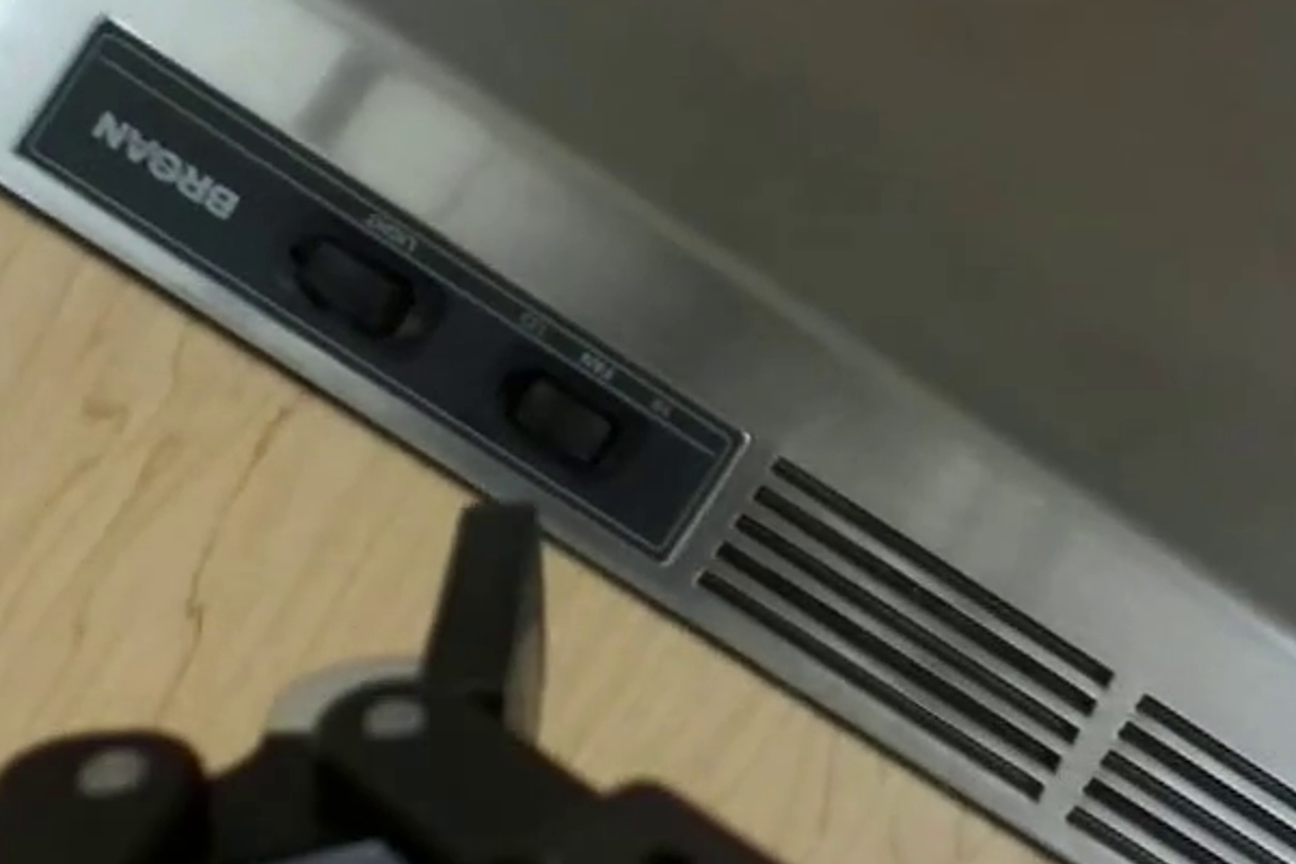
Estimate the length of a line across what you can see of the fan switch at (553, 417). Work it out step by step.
Physical size ≈ 2.1 cm
Opposite edges: (511, 393), (608, 449)
Apparent size = √((608 - 511)² + (449 - 393)²) = 112 px
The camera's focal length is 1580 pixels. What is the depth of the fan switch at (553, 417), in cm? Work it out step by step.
Depth = focal length × physical size / apparent size = 1580 × 2.1 / 112 = 29.6 cm
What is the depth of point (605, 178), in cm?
29.8
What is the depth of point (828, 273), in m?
0.297
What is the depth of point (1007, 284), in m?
0.288
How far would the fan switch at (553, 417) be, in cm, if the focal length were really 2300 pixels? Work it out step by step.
Depth = focal length × physical size / apparent size = 2300 × 2.1 / 112 = 43.1 cm
